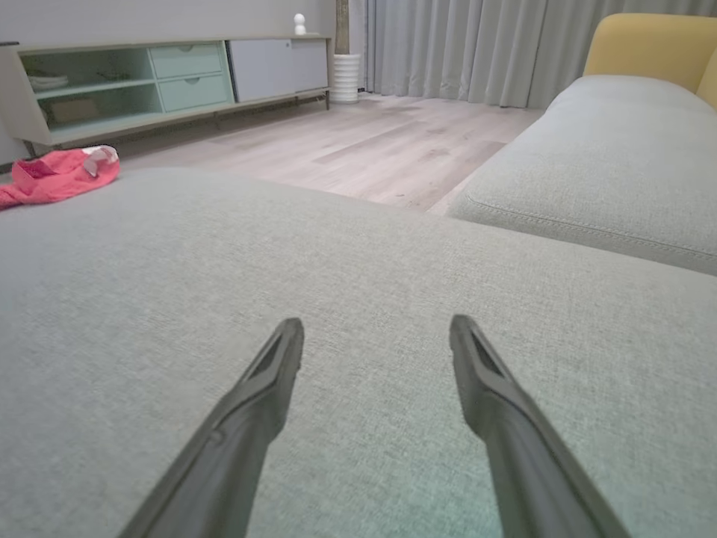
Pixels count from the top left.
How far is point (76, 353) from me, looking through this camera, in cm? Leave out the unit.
19.7

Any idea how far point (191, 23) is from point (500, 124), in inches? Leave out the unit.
80.4

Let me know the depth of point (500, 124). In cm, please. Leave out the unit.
260.3

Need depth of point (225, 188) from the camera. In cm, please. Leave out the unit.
42.7

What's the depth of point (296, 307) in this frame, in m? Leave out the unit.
0.220

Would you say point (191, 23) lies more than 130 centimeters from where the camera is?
yes

